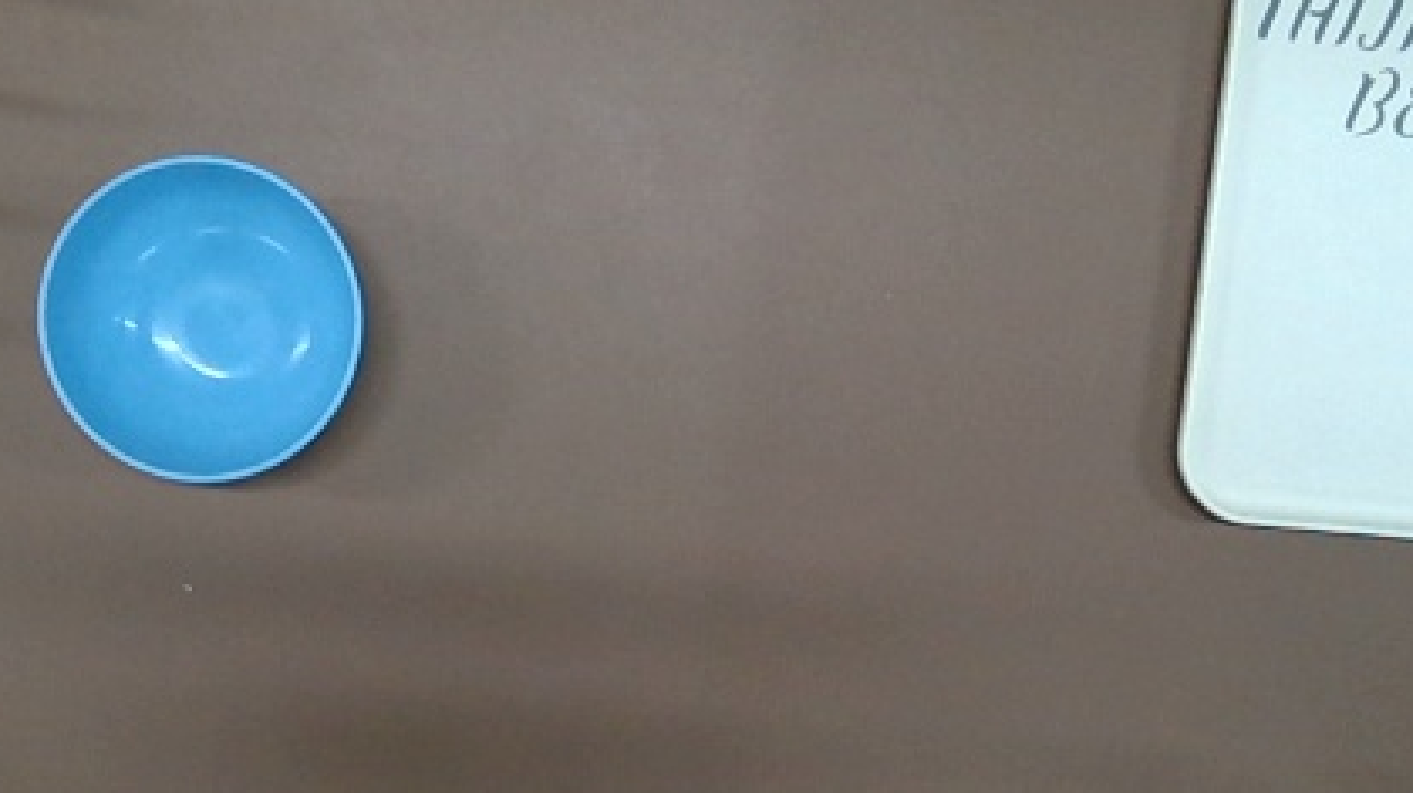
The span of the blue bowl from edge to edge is 5 inches.
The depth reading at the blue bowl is 23 inches.
